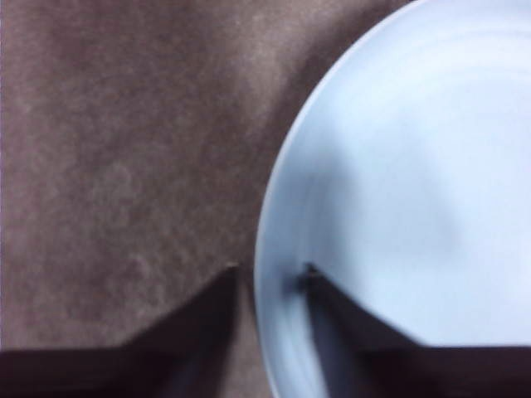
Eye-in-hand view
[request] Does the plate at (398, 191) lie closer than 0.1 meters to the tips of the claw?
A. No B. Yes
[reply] B.
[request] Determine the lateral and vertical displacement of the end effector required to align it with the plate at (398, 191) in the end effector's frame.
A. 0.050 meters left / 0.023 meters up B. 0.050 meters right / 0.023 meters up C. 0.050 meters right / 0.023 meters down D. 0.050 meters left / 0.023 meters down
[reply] B.
